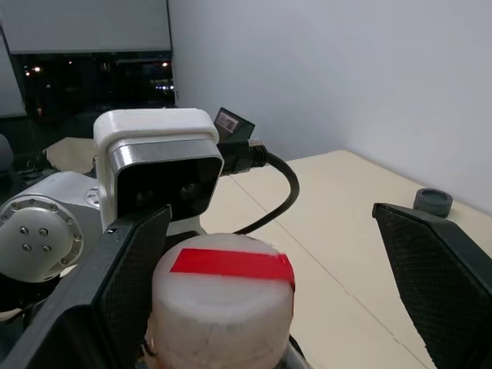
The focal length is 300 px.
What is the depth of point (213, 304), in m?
0.08
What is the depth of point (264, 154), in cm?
14.6
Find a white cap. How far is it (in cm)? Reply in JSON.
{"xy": [212, 322], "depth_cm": 7.3}
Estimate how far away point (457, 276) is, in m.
0.06
